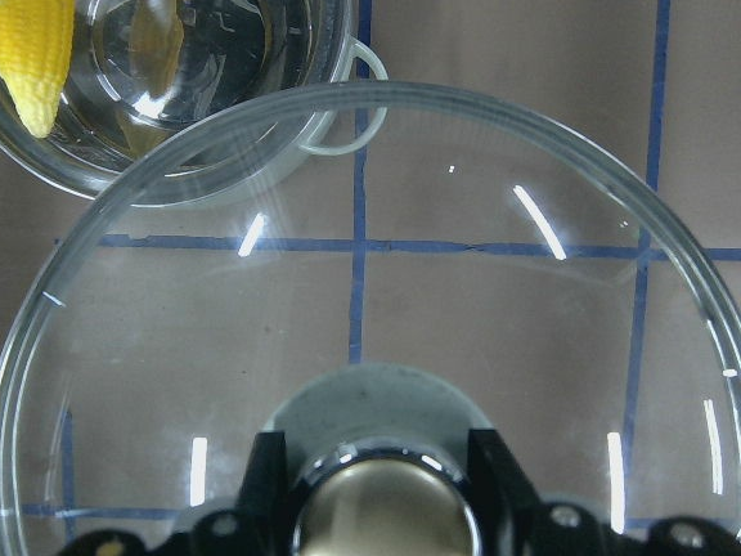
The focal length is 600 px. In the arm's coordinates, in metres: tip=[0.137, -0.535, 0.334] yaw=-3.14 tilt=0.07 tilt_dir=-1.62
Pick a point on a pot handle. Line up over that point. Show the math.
Pot handle: at (362, 53)
Where the gripper would land: (375, 462)
Gap right in the image: about 0.010 m, after correcting for the viewing angle (in raw pixels, the point is left of the landing spot)
Gap up in the image: about 0.166 m
Image right, in the arm's axes = (cos(yaw), sin(yaw)) = (cos(-3.14), sin(-3.14)) = (-1.000, -0.002)
Image up, in the arm's axes = (-sin(yaw), cos(yaw)) = (0.002, -1.000)
Move = gap right * image right + gap up * image up = 0.010 * (-1.000, -0.002) + 0.166 * (0.002, -1.000) = (-0.010, -0.166) m
Target = tip + move = (0.137, -0.535) + (-0.010, -0.166) = (0.127, -0.701) m
Distance to move = sqrt((-0.010)^2 + (-0.166)^2) = 0.166 m
Lined up already (within 0.02 m)? 0.166 >= 0.02, so no
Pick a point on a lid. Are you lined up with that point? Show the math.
Lid: at (481, 250)
Where the gripper would land: (375, 462)
Gap right in the image: about 0.112 m
Gap up in the image: about 0.039 m
Image right, in the arm's axes = (cos(yaw), sin(yaw)) = (cos(-3.14), sin(-3.14)) = (-1.000, -0.002)
Image up, in the arm's axes = (-sin(yaw), cos(yaw)) = (0.002, -1.000)
Move = gap right * image right + gap up * image up = 0.112 * (-1.000, -0.002) + 0.039 * (0.002, -1.000) = (-0.112, -0.039) m
Target = tip + move = (0.137, -0.535) + (-0.112, -0.039) = (0.025, -0.574) m
Distance to move = sqrt((-0.112)^2 + (-0.039)^2) = 0.119 m
Lined up (within 0.02 m)? 0.119 >= 0.02, so no
